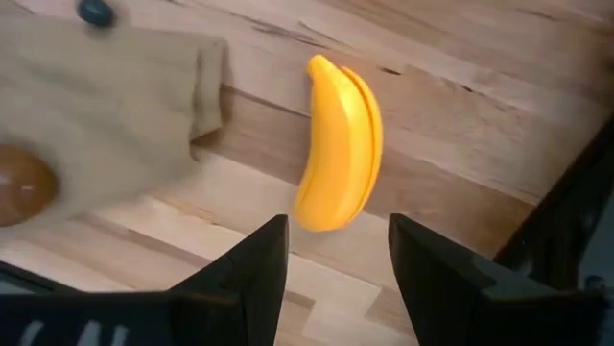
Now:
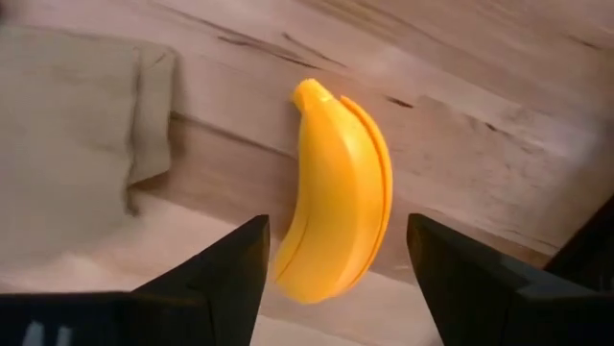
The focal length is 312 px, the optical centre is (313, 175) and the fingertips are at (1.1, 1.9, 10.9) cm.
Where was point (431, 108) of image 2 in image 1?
[414, 74]
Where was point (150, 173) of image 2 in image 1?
[206, 129]
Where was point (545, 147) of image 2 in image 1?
[516, 105]
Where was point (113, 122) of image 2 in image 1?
[181, 91]
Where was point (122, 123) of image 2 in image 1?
[187, 92]
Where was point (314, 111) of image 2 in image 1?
[320, 77]
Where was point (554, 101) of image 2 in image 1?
[519, 65]
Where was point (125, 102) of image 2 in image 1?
[190, 77]
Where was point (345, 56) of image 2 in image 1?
[347, 37]
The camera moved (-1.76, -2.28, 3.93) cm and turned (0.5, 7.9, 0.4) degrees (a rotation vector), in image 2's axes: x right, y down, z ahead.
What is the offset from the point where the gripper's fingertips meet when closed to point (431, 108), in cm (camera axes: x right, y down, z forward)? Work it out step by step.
In image 1: (414, 74)
Lens distortion: small
Corrected for the turn = (414, 74) rotated by (-0.5, -7.9, -0.4) degrees = (367, 80)
Disparity in x = 367 - 431 = -64 px
Pixels from centre = 367 - 313 = 54 px
Depth = (focal length · move right - pixels from centre · move ahead) / disparity = (312 · (-1.76) - 54 · 3.93) / (-64) = (-549.12 - 212.22) / (-64) = -761.34 / (-64) = 11.9 cm
Right of the camera = (x - centre x) · depth / focal length = (431 - 313) · 11.9 / 312 = 4.5 cm
Down from the camera = (y - centre y) · depth / focal length = (108 - 175) · 11.9 / 312 = -2.6 cm
Offset = (right, down, depth) - fingertips = (4.5, -2.6, 11.9) - (1.1, 1.9, 10.9) = (3.4, -4.5, 1.0) cm
Between the fingers? no
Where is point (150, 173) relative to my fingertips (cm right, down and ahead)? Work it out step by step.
In image 1: (206, 129)
Lens distortion: small
Corrected for the turn = (206, 129) rotated by (-0.5, -7.9, -0.4) degrees = (155, 130)
Disparity in y = 130 - 173 = -43 px
Pixels from centre = 130 - 175 = -45 px
Depth = (focal length · move down - pixels from centre · move ahead) / disparity = (312 · (-2.28) - (-45) · 3.93) / (-43) = (-711.36 - (-176.85)) / (-43) = -534.51 / (-43) = 12.4 cm
Right of the camera = (x - centre x) · depth / focal length = (150 - 313) · 12.4 / 312 = -6.5 cm
Down from the camera = (y - centre y) · depth / focal length = (173 - 175) · 12.4 / 312 = -0.1 cm
Offset = (right, down, depth) - fingertips = (-6.5, -0.1, 12.4) - (1.1, 1.9, 10.9) = (-7.6, -2.0, 1.5) cm
Between the fingers? no
